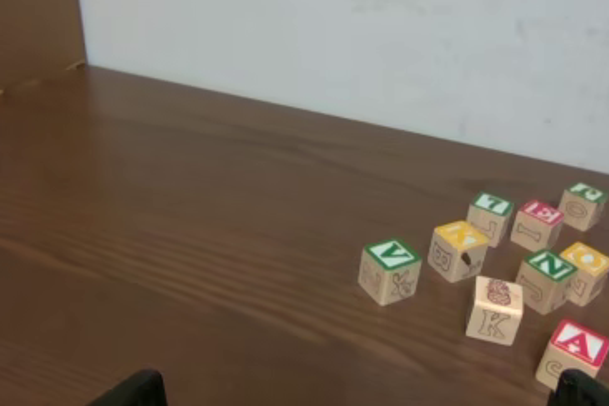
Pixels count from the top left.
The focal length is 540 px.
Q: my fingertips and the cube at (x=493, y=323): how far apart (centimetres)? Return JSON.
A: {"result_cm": 26.0}
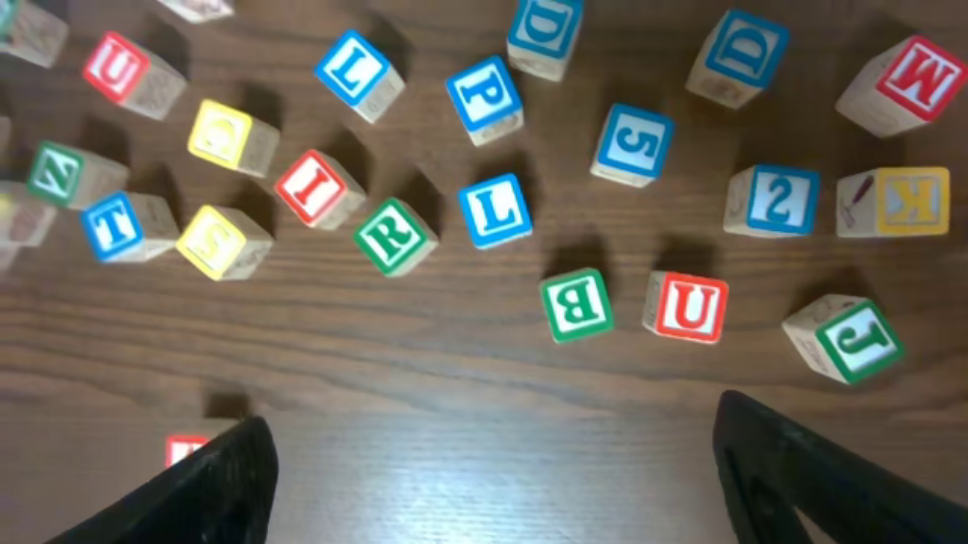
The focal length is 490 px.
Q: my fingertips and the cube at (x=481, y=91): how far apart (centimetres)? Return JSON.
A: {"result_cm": 19.1}
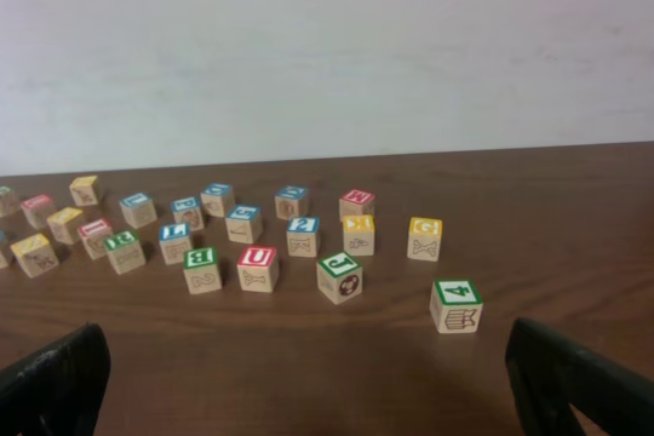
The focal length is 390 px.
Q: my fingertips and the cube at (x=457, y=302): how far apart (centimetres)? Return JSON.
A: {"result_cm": 23.6}
